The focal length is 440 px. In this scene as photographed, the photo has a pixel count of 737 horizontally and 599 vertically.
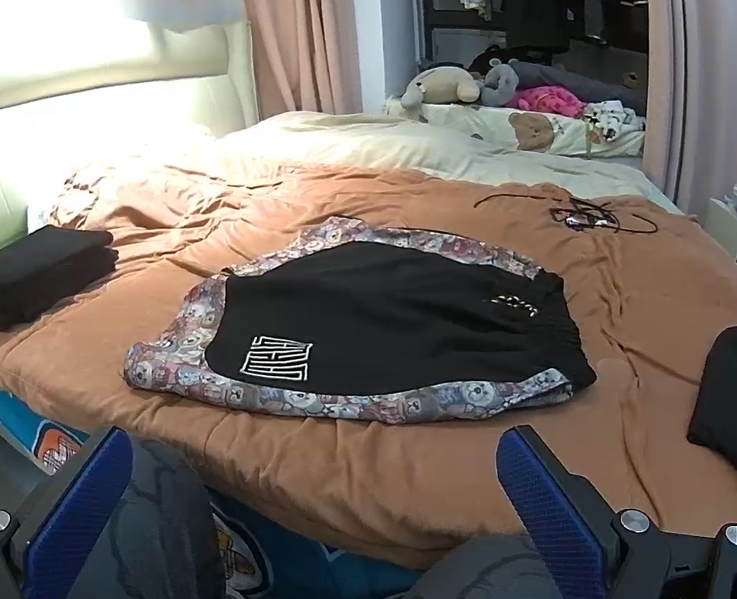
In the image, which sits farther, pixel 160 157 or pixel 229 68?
pixel 229 68

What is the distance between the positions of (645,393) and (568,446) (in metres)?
0.14

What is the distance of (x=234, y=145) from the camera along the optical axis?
4.647ft

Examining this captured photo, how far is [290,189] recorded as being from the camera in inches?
45.03

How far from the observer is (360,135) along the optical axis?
147.0 cm

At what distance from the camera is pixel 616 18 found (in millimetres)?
1845

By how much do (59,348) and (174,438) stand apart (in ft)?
0.85

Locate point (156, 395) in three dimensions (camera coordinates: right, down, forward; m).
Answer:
(-0.214, 0.098, 0.421)

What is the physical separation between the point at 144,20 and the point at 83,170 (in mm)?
809

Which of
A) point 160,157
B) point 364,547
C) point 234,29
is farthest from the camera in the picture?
point 234,29

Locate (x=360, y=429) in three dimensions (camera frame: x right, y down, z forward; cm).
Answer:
(-0.6, 11.4, 39.1)

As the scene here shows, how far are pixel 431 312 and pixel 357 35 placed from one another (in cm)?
174.1

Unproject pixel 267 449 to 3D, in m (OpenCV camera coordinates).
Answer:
(-0.085, 0.129, 0.369)

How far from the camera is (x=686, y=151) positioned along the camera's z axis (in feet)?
4.71

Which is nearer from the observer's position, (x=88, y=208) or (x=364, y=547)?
(x=364, y=547)

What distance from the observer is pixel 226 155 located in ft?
4.22

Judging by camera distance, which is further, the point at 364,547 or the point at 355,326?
the point at 355,326

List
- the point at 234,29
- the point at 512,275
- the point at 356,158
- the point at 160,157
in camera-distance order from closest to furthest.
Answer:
1. the point at 512,275
2. the point at 160,157
3. the point at 356,158
4. the point at 234,29

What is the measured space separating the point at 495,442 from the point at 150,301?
1.675ft

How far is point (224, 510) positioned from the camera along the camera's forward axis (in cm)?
40.1

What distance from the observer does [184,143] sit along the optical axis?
1.20m

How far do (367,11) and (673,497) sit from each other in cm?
206.5

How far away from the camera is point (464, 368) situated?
1.479ft
